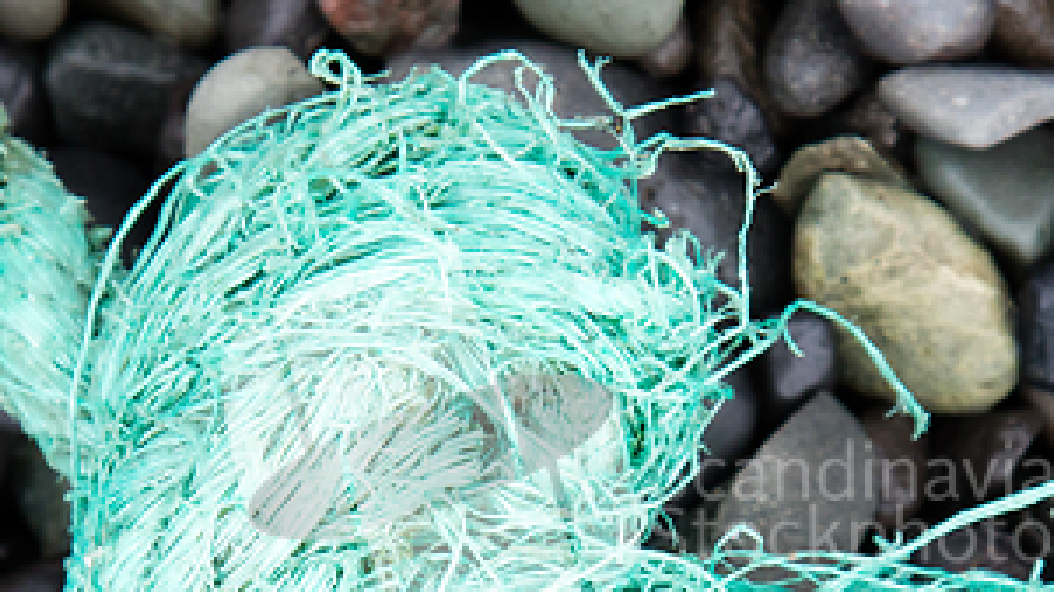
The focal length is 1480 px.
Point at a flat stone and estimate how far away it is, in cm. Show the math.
Pixel: (908, 292)
Opposite edges: (814, 190), (999, 401)
Size in pixels = sqrt((999 - 814)**2 + (401 - 190)**2) = 281 px
Real size ~ 4.4 cm
Depth = focal length * real size / size in pixels = 1480 * 4.4 / 281 = 23.2 cm
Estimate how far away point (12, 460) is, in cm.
24.8
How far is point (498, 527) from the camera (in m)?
0.21
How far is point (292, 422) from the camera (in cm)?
20.2
